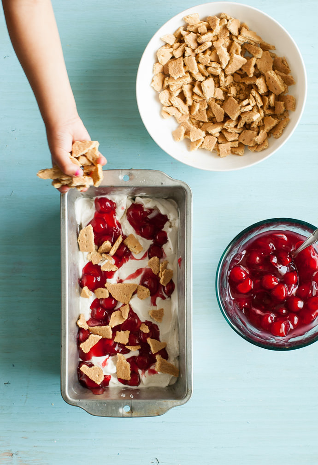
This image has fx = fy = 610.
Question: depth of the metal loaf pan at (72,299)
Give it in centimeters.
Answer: 68.7 centimeters

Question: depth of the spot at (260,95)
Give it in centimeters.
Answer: 69.5 centimeters

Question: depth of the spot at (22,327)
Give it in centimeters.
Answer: 75.2 centimeters

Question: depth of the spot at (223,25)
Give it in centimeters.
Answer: 69.3 centimeters

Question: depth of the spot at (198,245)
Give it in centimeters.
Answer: 74.2 centimeters

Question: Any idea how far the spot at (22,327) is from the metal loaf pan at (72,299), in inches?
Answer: 4.1 inches

